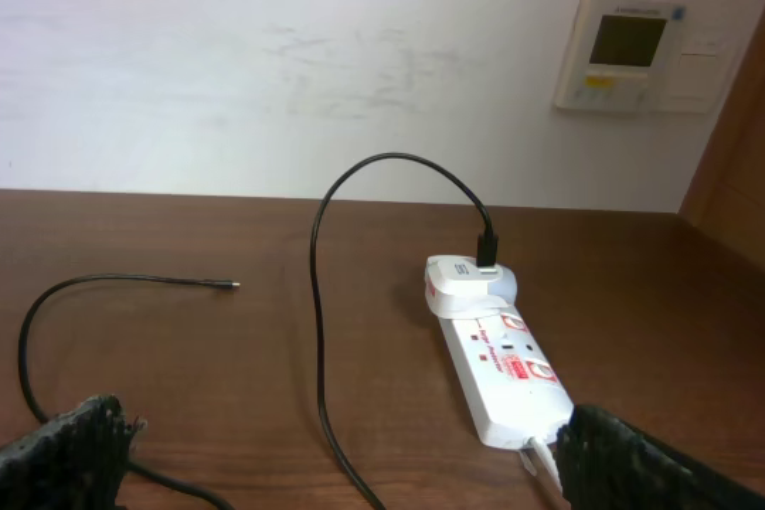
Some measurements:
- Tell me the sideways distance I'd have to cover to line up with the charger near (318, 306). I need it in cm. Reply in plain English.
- Relative to the jaws, the side-to-side position of the charger near (318, 306) is 2.8 centimetres left.
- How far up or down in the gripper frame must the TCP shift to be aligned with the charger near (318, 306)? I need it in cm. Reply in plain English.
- In the gripper frame, the vertical correction needed to align with the charger near (318, 306) is 13.4 centimetres down.
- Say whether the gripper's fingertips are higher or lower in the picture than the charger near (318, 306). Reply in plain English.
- The gripper's fingertips are lower in the picture.
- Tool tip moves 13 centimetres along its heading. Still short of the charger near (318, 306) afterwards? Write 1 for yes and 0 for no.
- 1
